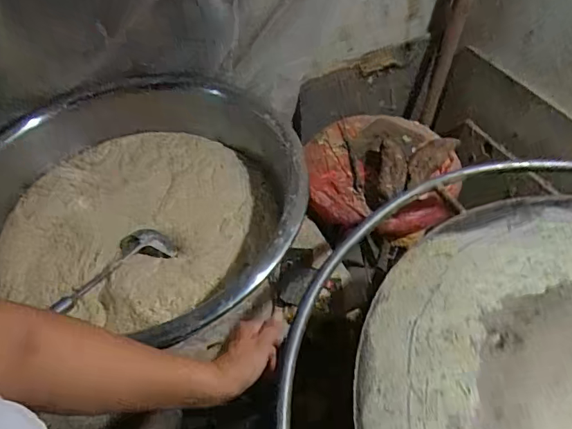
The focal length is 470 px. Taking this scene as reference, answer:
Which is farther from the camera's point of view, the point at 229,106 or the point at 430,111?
the point at 430,111

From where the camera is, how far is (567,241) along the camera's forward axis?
64.6 cm

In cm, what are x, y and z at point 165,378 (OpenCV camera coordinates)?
(-12.2, 16.6, 46.9)

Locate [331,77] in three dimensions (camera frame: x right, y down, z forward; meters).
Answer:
(0.114, -0.344, 1.176)

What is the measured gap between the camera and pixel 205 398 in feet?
1.62

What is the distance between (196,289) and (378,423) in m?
0.37

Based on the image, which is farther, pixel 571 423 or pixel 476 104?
pixel 476 104

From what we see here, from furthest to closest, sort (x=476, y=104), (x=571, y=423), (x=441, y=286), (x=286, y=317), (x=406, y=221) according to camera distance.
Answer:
(x=476, y=104)
(x=406, y=221)
(x=286, y=317)
(x=441, y=286)
(x=571, y=423)

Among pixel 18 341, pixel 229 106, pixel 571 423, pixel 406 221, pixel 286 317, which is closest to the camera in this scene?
pixel 18 341

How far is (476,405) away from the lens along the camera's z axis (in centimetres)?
50.7

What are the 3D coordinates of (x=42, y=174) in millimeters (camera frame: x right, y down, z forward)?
(-479, -80, 909)

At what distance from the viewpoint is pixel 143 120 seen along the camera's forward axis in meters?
1.12

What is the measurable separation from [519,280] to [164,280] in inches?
20.89

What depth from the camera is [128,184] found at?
0.93 m

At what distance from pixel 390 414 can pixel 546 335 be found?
21.5 cm

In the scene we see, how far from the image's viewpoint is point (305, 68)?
1119 millimetres

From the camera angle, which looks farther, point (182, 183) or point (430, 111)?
point (430, 111)

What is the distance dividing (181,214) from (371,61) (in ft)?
2.11

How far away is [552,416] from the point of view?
49.5 centimetres

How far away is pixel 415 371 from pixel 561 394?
15.5 cm

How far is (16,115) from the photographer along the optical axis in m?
0.85

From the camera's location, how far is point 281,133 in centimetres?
88.7

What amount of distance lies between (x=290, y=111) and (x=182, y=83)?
0.845 feet
